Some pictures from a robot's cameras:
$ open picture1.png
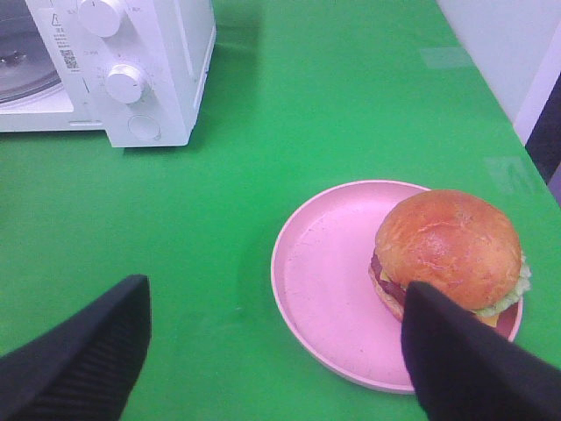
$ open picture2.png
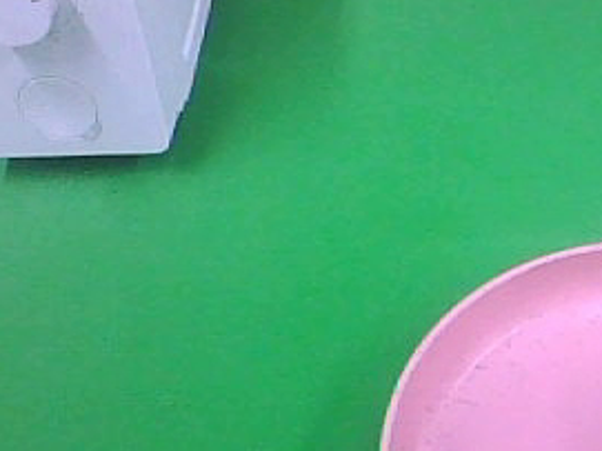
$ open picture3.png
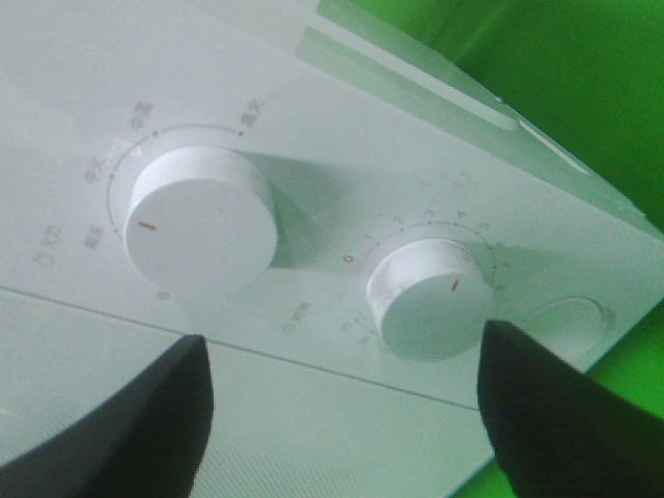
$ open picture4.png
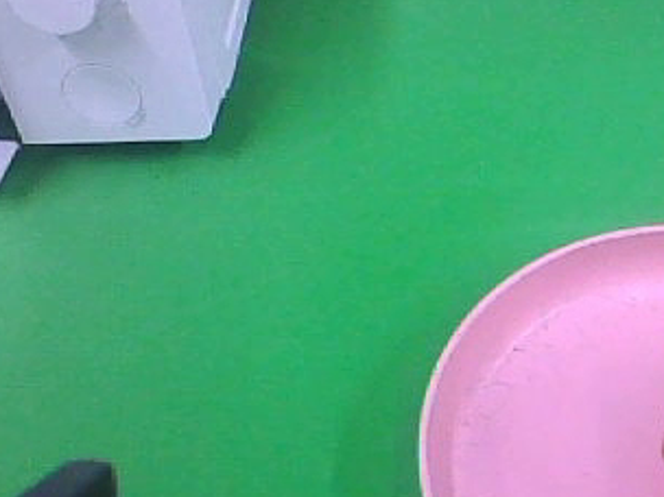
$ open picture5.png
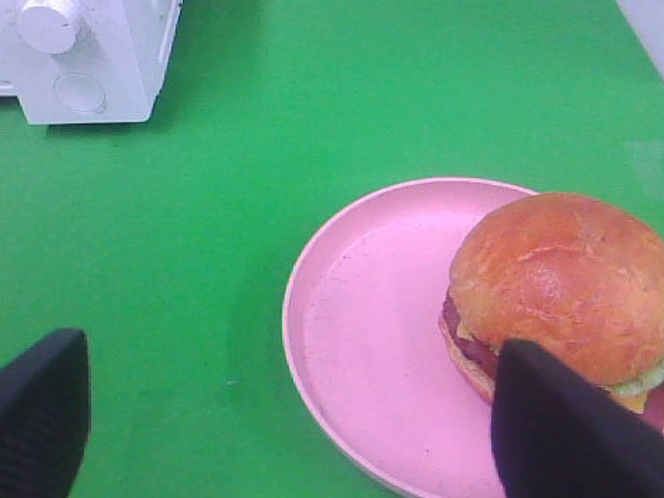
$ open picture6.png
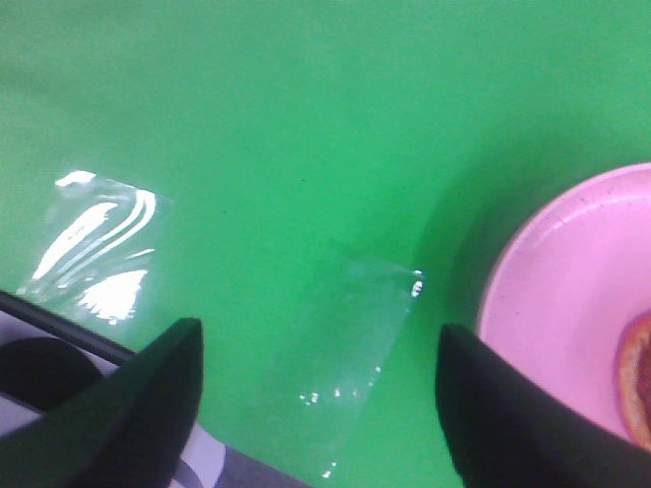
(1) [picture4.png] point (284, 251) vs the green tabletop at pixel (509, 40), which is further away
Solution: The green tabletop at pixel (509, 40).
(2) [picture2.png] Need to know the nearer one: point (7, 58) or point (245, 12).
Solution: Point (7, 58).
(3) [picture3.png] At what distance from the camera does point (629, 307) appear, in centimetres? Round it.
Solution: About 18 centimeters.
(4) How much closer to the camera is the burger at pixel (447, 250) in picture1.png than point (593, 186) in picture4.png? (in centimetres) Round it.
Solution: 20 centimeters.
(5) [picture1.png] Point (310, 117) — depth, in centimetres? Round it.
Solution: About 56 centimeters.
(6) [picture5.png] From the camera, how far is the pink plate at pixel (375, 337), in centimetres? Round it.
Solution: About 40 centimeters.
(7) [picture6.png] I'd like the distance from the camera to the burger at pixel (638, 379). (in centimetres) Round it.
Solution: About 28 centimeters.
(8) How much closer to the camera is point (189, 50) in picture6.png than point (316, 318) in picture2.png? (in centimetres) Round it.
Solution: 20 centimeters.
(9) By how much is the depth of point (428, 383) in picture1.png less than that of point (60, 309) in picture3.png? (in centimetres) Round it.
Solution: 5 centimeters.
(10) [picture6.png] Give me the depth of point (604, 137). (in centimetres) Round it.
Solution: About 29 centimeters.
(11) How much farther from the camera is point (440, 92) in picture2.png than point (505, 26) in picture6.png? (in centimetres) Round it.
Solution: 28 centimeters.
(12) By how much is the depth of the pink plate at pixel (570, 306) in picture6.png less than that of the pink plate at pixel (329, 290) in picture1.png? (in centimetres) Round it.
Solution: 11 centimeters.
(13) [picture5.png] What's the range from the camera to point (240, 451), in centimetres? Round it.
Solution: About 36 centimeters.
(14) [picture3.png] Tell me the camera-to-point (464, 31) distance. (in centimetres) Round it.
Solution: About 44 centimeters.
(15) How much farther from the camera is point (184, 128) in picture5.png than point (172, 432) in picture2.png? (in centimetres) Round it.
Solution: 9 centimeters.
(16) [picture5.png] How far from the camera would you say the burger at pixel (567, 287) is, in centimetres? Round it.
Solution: About 29 centimeters.
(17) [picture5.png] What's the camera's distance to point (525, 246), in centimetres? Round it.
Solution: About 31 centimeters.
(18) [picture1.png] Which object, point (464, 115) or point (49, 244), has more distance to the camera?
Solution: Point (464, 115).
